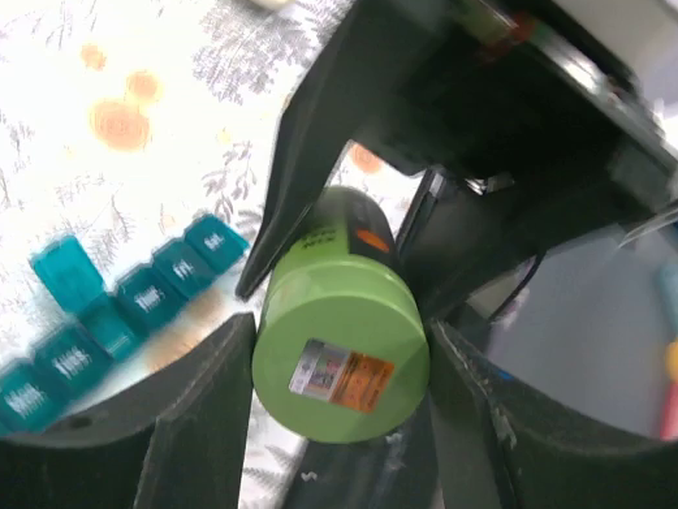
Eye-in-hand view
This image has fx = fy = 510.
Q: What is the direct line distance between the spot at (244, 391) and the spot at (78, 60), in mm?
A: 334mm
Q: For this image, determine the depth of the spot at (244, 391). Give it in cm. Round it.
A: 13cm
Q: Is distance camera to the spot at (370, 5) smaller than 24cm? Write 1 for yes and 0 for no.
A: 1
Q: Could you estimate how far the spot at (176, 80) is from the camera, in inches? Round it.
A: 16in
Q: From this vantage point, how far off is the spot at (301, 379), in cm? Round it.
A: 14cm
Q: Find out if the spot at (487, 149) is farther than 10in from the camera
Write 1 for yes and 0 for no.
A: 0
